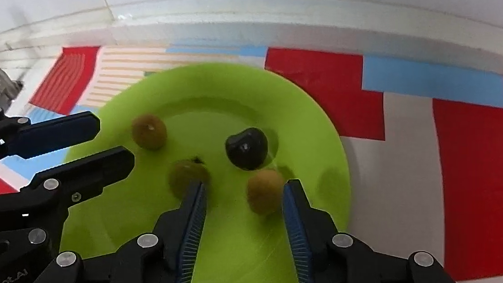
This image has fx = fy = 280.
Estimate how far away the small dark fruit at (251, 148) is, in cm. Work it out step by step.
Physical size ≈ 2.8 cm
Edges: (229, 159), (267, 141)
Size in pixels = √((267 - 229)² + (159 - 141)²) = 42 px
Distance from the camera = focal length · physical size / size in pixels = 280 · 2.8 / 42 = 18.7 cm
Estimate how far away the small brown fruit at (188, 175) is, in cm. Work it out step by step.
Physical size ≈ 2.7 cm
Edges: (169, 184), (207, 168)
Size in pixels = √((207 - 169)² + (184 - 168)²) = 41 px
Distance from the camera = focal length · physical size / size in pixels = 280 · 2.7 / 41 = 18.4 cm
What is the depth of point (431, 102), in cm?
20.2
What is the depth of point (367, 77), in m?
0.222
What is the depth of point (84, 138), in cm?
14.7
